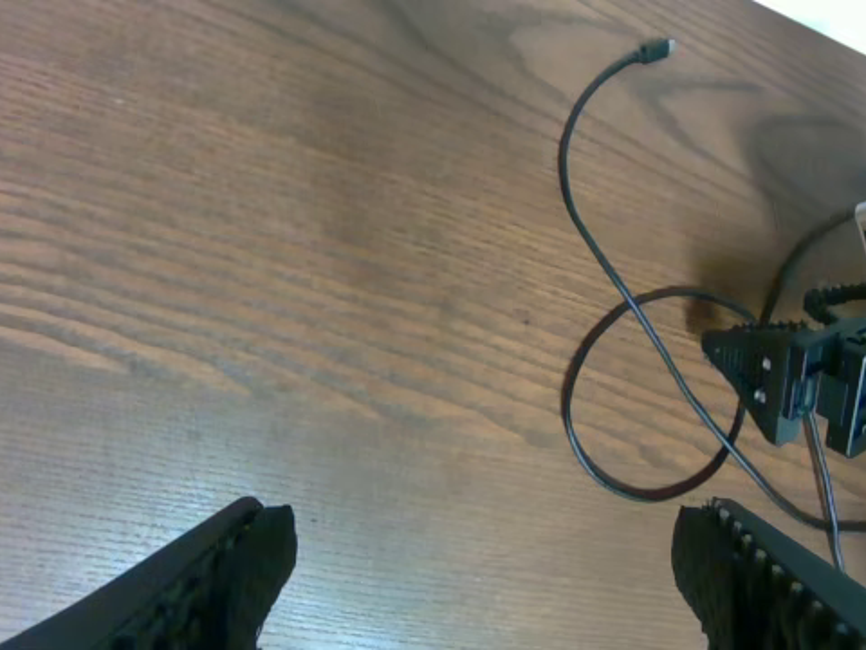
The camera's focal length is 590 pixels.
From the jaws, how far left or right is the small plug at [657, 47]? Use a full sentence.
To line the gripper up with the small plug at [657, 47], it needs to move 11.8 centimeters right.
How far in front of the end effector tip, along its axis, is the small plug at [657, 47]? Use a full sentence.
Along the tool axis, the small plug at [657, 47] sits beyond the tool tip by 37.8 centimeters.
